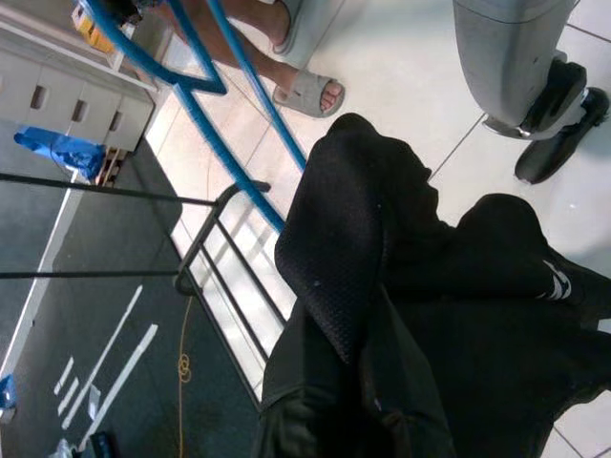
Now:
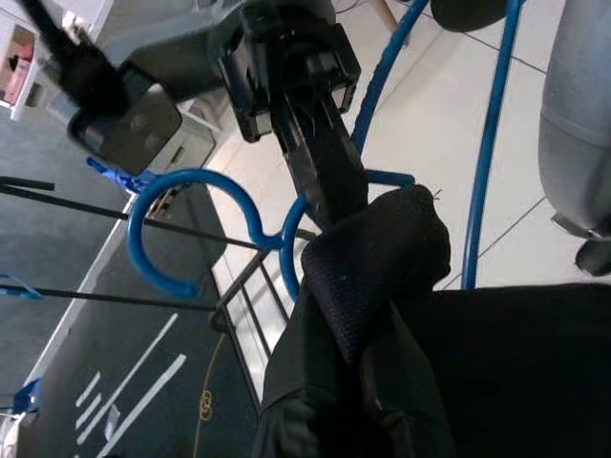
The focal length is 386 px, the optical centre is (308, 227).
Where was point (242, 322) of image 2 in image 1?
[208, 283]
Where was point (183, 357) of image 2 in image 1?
[155, 326]
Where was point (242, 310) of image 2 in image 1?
[206, 271]
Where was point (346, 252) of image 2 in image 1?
on the gripper
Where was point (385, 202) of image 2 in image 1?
on the gripper
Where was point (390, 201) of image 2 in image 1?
on the gripper
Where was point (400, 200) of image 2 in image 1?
on the gripper
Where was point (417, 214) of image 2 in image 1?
on the gripper
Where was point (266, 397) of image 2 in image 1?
on the gripper
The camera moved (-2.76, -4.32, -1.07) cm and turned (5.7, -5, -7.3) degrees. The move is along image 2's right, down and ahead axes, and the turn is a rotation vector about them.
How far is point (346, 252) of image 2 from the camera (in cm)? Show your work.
Same point in image 1: it moves with the camera, so can't triangulate
Depth ≈ 8.0 cm
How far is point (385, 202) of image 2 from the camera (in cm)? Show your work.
Same point in image 1: it moves with the camera, so can't triangulate
Depth ≈ 9.5 cm
